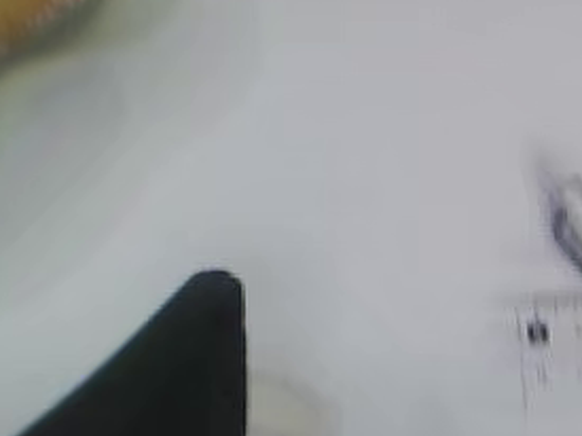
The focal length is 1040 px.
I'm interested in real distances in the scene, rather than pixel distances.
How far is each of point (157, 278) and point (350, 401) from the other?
5.7cm

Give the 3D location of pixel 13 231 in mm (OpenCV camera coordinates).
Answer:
(-68, 3, 275)

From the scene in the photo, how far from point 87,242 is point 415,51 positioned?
10.0 centimetres

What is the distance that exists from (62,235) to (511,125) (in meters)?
0.121

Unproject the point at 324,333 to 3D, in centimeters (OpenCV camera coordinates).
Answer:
(0.9, 2.9, 26.8)

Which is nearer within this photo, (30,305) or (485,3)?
(30,305)

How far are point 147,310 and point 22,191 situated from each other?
0.045m

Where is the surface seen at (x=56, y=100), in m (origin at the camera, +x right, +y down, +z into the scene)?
(-0.062, -0.031, 0.284)

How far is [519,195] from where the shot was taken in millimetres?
277

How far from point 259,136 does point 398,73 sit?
0.043m

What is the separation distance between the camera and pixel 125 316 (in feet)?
0.886

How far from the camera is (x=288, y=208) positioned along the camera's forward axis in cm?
27.6

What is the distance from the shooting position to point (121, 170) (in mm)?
279

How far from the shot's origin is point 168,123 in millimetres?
283

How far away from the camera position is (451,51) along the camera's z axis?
288mm

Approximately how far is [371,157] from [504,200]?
0.038 meters

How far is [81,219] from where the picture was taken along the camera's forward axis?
0.905 ft

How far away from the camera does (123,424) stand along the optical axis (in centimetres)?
9.0

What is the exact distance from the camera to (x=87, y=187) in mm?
278
